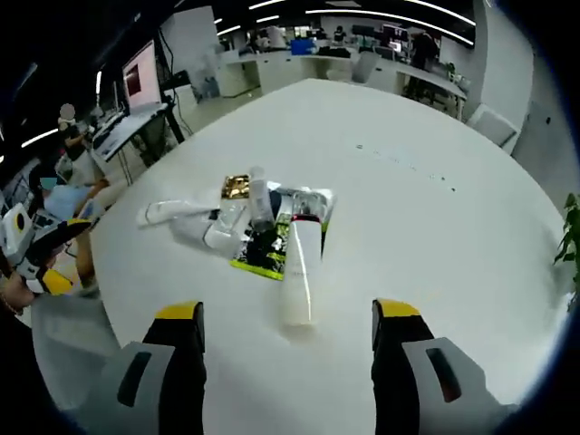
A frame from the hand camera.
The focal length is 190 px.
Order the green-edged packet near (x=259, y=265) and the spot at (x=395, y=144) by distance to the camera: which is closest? the green-edged packet near (x=259, y=265)
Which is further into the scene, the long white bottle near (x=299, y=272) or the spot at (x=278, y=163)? the spot at (x=278, y=163)
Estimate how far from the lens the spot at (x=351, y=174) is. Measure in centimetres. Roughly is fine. around 33 cm
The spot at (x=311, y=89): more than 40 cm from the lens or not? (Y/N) Y
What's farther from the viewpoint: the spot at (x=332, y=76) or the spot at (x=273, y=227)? the spot at (x=332, y=76)
